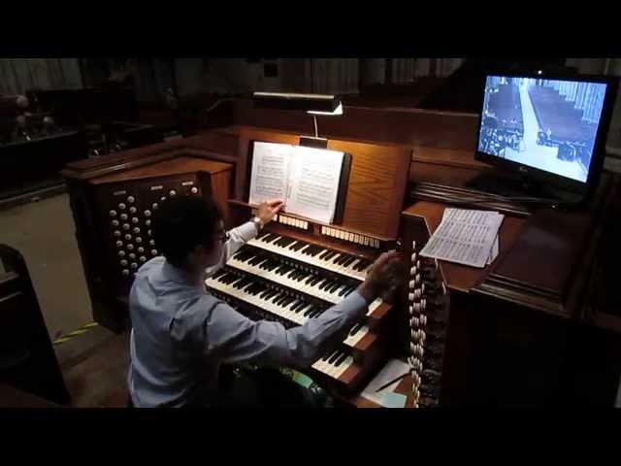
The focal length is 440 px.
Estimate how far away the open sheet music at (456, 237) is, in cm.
161.0
